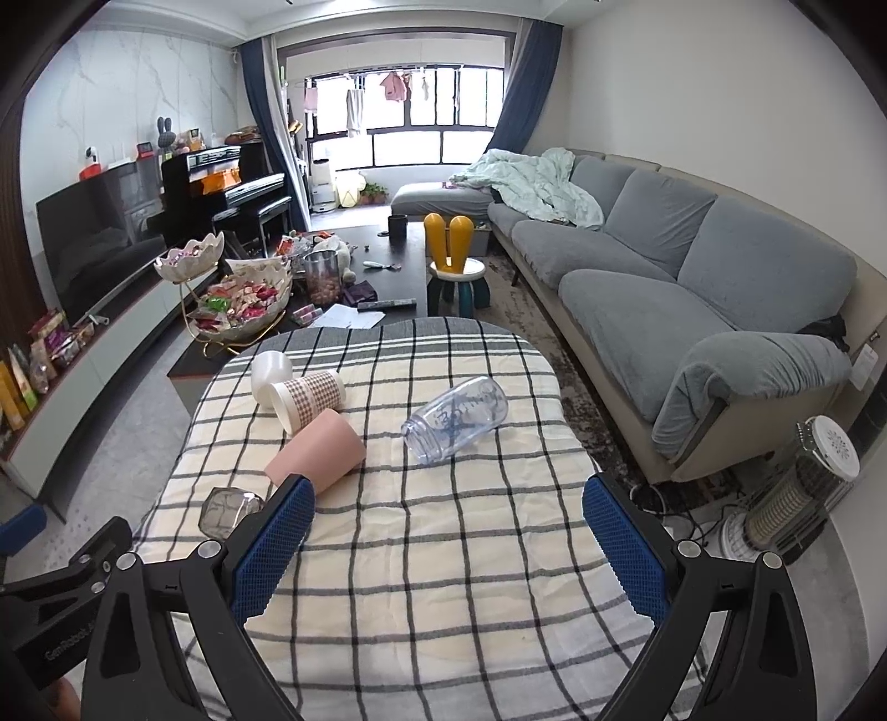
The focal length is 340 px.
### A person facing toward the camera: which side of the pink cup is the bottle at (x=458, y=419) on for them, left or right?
left

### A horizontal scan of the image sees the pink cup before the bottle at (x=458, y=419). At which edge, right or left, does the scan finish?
right

